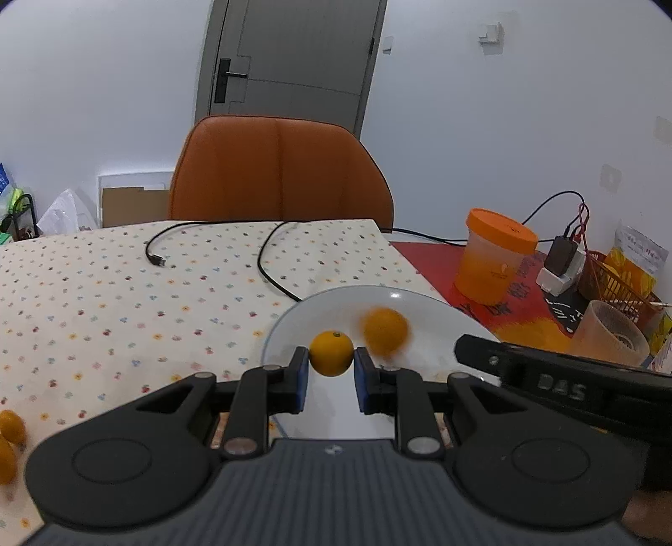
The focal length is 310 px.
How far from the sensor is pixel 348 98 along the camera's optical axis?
4.692ft

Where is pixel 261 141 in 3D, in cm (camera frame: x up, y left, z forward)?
(26.2, 13.7, 53.9)

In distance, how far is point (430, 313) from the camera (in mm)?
277

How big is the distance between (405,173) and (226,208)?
3.126 feet

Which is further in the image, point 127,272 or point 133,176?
point 133,176

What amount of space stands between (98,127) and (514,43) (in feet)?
5.653

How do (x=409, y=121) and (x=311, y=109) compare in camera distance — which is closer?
(x=409, y=121)

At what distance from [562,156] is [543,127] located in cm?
10.0

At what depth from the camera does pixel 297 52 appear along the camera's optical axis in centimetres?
121.0

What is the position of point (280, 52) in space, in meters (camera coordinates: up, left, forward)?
(1.085, 0.253, 1.187)

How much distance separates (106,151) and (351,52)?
1.319 m

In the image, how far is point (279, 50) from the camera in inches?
46.36

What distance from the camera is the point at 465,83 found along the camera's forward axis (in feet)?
2.778

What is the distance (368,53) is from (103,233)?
1.558m

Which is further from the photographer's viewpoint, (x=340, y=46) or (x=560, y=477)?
(x=340, y=46)

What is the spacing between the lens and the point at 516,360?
116 millimetres

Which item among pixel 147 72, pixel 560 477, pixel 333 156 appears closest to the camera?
pixel 560 477

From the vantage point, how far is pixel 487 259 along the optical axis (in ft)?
1.135

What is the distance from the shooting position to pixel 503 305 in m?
0.383

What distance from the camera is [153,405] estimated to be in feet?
0.238

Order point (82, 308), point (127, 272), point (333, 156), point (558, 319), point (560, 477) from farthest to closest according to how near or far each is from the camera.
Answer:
point (333, 156) > point (558, 319) > point (127, 272) > point (82, 308) > point (560, 477)

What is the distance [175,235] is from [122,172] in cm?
127.6

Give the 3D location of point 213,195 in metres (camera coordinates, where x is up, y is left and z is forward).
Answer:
(0.137, 0.193, 0.467)
